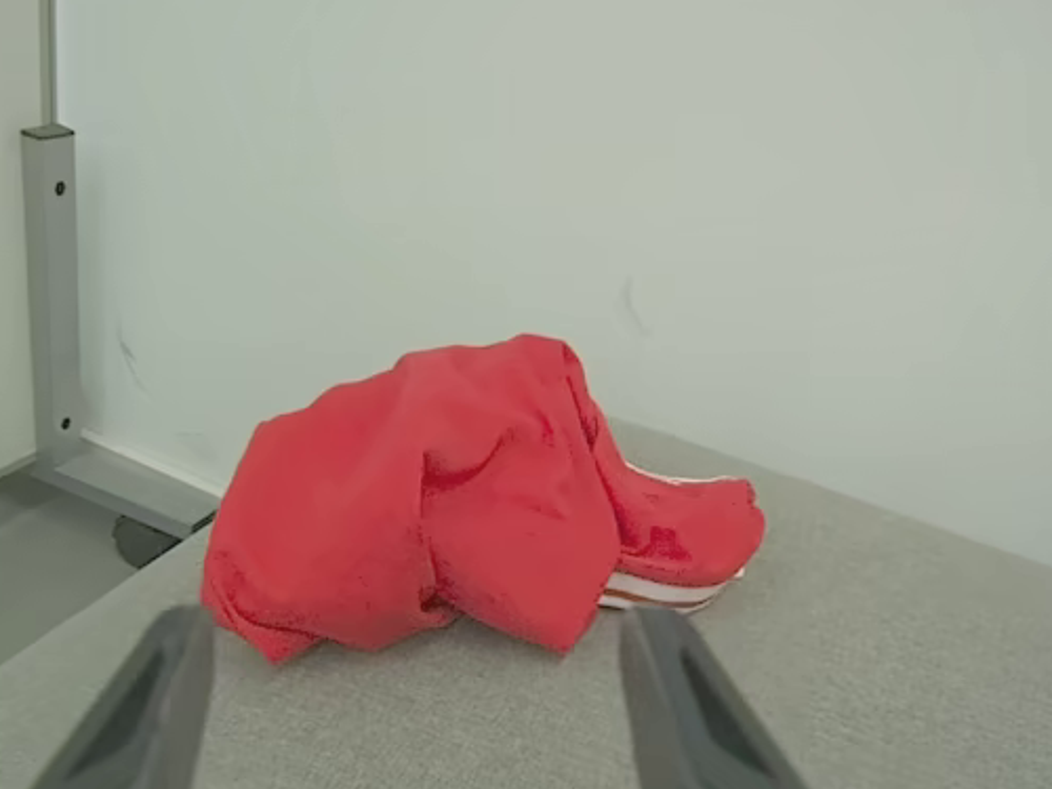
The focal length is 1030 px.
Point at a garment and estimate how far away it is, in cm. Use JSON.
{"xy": [459, 497], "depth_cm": 36.2}
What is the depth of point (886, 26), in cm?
58.5
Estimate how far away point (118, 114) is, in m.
0.835
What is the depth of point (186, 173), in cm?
82.9
